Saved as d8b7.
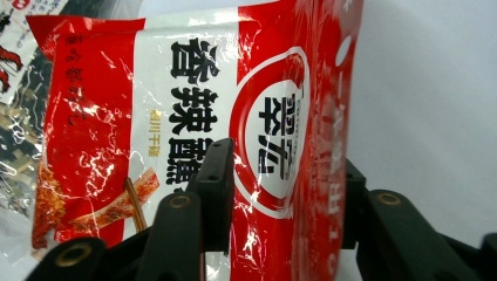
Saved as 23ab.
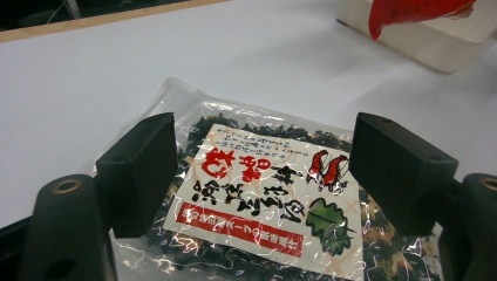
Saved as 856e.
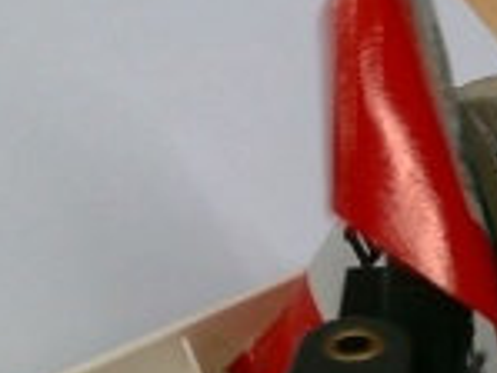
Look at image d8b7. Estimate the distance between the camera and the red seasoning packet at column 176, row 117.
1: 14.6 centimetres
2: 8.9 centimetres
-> 1: 14.6 centimetres
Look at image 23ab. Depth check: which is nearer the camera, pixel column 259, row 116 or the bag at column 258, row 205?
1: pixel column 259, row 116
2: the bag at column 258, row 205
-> 2: the bag at column 258, row 205
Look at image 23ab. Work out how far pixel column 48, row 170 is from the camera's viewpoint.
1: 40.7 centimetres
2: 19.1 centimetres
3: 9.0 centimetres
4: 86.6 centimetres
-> 2: 19.1 centimetres
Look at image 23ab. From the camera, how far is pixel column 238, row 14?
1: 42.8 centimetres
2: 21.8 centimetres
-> 1: 42.8 centimetres
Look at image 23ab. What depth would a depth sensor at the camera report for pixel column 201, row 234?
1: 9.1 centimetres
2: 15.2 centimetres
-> 2: 15.2 centimetres
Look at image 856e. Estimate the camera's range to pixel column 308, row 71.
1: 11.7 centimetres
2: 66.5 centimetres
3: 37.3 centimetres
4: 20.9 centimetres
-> 3: 37.3 centimetres
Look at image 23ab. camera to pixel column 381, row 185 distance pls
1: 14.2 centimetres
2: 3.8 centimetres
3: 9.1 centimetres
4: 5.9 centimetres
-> 3: 9.1 centimetres
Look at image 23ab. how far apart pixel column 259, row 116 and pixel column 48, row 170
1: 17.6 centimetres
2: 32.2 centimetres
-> 1: 17.6 centimetres
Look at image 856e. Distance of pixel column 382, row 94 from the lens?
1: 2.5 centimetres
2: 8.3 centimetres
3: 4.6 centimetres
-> 2: 8.3 centimetres
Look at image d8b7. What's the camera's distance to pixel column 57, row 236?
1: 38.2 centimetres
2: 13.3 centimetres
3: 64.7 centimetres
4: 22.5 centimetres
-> 2: 13.3 centimetres
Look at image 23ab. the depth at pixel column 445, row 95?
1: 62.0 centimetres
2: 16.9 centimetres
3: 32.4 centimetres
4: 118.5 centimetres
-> 3: 32.4 centimetres
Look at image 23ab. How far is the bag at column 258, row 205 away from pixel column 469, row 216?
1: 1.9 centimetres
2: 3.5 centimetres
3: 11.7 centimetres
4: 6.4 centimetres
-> 3: 11.7 centimetres
